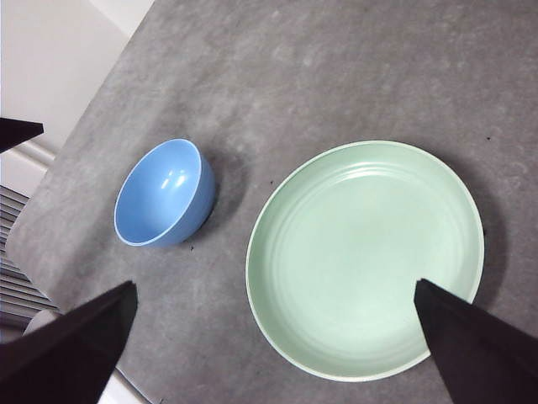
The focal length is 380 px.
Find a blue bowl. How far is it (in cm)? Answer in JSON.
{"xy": [165, 199], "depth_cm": 49.4}
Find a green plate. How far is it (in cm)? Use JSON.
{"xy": [374, 216], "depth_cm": 33.3}
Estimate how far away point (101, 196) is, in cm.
60.4
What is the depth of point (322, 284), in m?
0.330
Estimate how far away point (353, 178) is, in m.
0.354
